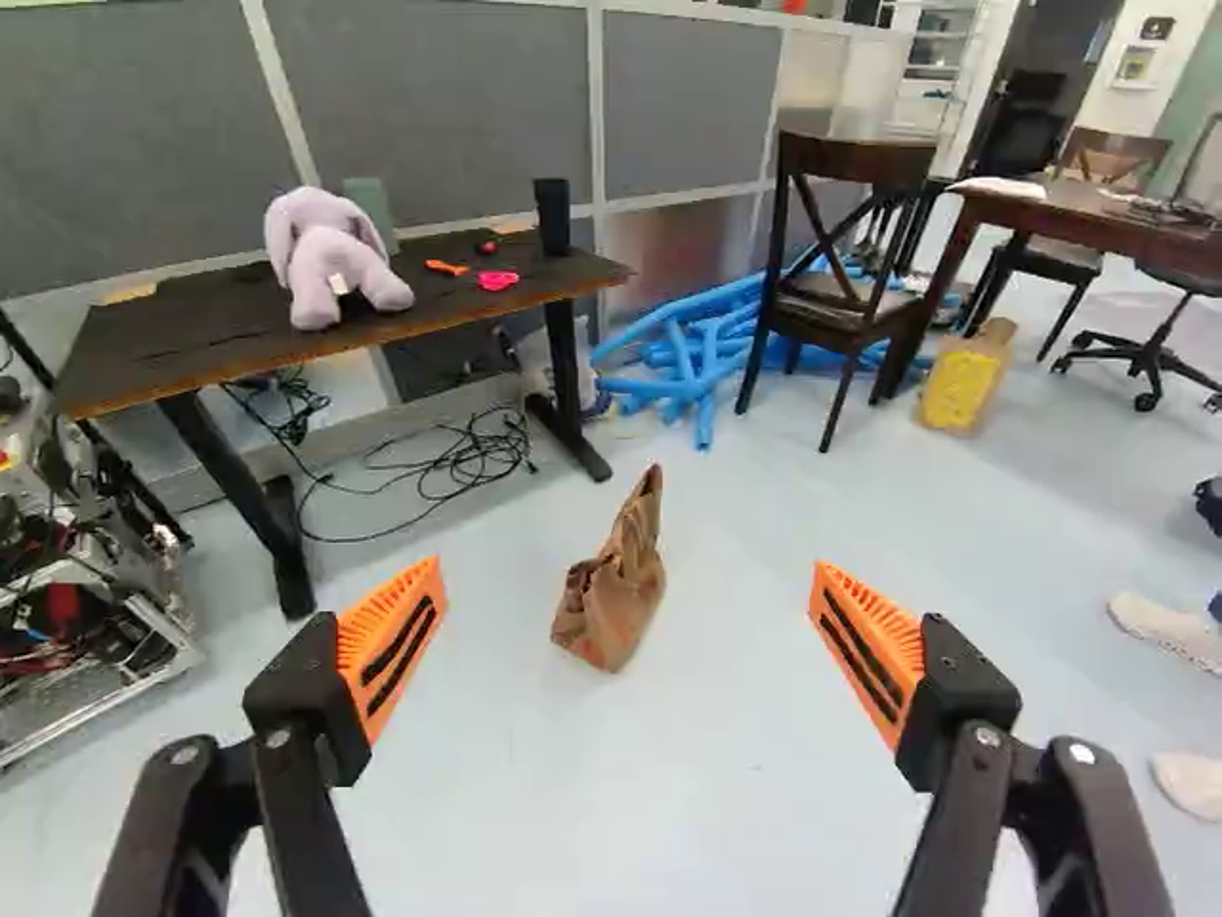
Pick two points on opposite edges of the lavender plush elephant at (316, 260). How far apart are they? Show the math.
True span ~ 21.1 cm
Opposite edges: (276, 275), (380, 238)
Apparent span = sqrt((380 - 276)**2 + (275 - 238)**2) = 110 px
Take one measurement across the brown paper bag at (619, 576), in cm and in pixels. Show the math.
True span ~ 40.1 cm
Opposite edges: (578, 656), (662, 497)
Apparent span = sqrt((662 - 578)**2 + (656 - 497)**2) = 180 px
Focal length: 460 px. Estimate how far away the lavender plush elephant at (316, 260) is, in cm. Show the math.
Depth = focal length * true span / apparent span = 460 * 21.1 / 110 = 88.2 cm
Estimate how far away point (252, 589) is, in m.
1.17
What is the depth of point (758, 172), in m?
1.89
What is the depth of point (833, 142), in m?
1.03
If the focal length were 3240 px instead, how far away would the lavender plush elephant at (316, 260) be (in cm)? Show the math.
Depth = focal length * true span / apparent span = 3240 * 21.1 / 110 = 621.5 cm
